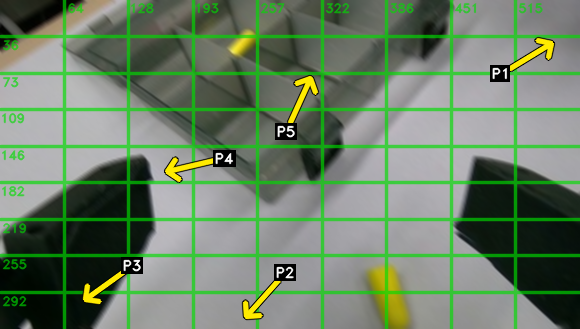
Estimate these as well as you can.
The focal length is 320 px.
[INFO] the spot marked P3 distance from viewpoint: 62 mm.
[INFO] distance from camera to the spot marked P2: 143 mm.
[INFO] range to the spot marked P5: 223 mm.
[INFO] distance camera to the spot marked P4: 198 mm.
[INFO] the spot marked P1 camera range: 206 mm.
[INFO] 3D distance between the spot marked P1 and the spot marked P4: 260 mm.
